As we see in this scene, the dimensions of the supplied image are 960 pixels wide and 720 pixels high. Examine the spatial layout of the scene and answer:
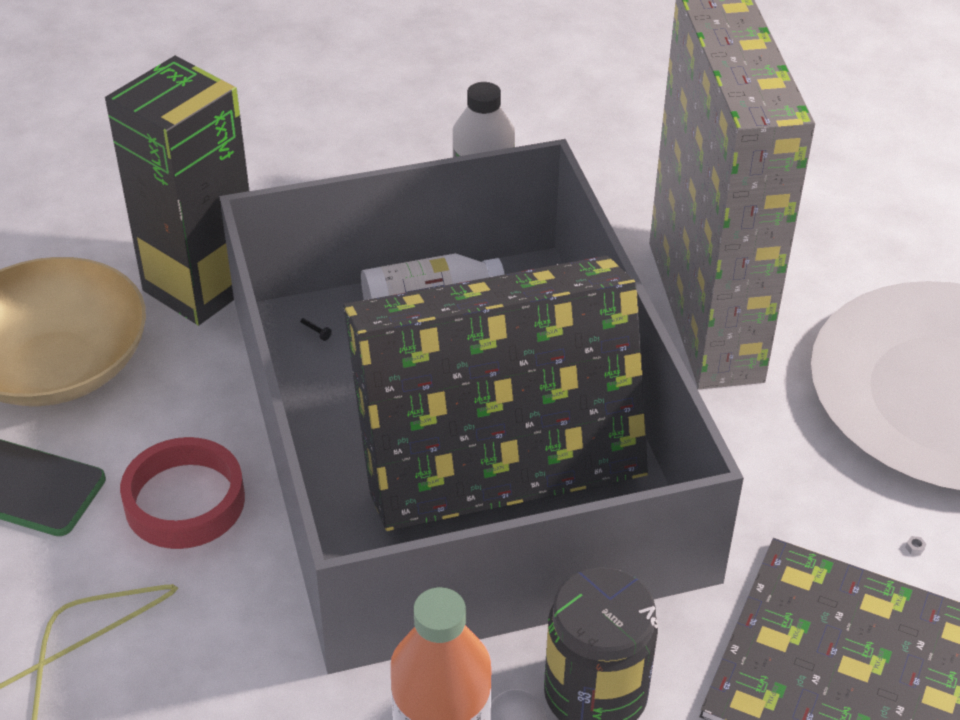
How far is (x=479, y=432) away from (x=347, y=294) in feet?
0.92

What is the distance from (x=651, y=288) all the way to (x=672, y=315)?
0.126 ft

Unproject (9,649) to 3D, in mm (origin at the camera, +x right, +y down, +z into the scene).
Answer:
(-336, 207, 1121)

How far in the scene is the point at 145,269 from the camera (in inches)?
53.67

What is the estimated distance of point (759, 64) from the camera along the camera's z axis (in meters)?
1.18

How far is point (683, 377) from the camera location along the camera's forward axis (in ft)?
3.77

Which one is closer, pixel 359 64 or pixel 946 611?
pixel 946 611

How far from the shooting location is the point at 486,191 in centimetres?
136.2

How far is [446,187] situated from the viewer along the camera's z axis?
1347mm

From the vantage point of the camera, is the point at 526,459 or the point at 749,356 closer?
the point at 526,459

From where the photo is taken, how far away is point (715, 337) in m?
1.27

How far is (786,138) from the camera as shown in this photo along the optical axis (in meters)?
1.13

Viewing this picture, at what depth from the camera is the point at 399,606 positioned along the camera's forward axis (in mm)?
1076

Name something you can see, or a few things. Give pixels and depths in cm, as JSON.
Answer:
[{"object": "bowl", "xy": [64, 328], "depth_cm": 135.0}, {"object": "bolt", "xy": [322, 332], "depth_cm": 133.5}]

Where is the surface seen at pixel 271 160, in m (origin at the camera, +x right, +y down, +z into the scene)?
(-0.202, -0.194, 1.525)

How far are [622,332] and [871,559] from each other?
25.7 centimetres

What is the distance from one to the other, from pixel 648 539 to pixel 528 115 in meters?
0.61

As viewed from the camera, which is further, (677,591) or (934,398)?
(934,398)
